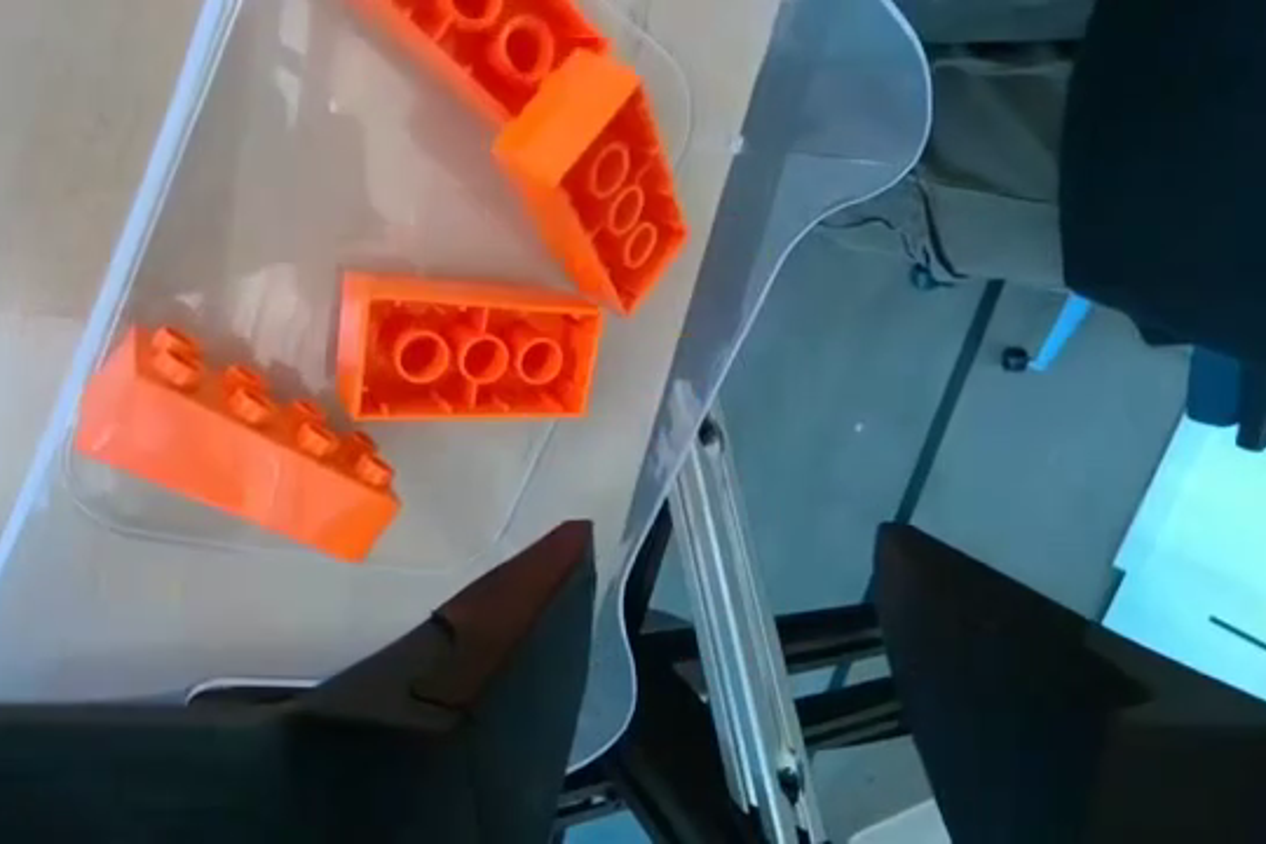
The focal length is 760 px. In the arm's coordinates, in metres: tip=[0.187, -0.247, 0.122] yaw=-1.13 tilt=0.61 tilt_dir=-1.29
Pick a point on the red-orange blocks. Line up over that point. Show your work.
Red-orange blocks: at (467, 359)
Going straight down, the gripper lands at: (473, 354)
Error right in the image ≈ -0.001 m
Error up in the image ≈ -0.002 m
Image right, in the arm's axes = (cos(yaw), sin(yaw)) = (cos(-1.13), sin(-1.13)) = (0.427, -0.904)
Image up, in the arm's axes = (-sin(yaw), cos(yaw)) = (0.904, 0.427)
Move = error right × image right + error up × image up = -0.001 × (0.427, -0.904) + (-0.002) × (0.904, 0.427) = (-0.002, 0.000) m
Goal = tip + move = (0.187, -0.247) + (-0.002, 0.000) = (0.185, -0.247) m
Distance to move = √((-0.002)² + 0.000²) = 0.002 m
Already lined up (within 0.02 m)? 0.002 < 0.02, so yes
